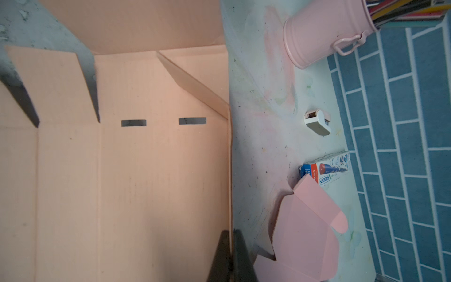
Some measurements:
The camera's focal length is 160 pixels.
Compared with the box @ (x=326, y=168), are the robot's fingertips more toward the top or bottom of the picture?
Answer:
Bottom
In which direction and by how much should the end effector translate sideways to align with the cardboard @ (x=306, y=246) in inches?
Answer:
Right 5.5 in
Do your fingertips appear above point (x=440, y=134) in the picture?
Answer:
No
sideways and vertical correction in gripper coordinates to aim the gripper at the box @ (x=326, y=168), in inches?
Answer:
Right 8.0 in and down 3.8 in
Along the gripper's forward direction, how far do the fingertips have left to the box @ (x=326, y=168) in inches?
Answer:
Roughly 8.3 in
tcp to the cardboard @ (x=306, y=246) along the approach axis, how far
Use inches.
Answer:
Roughly 4.6 in
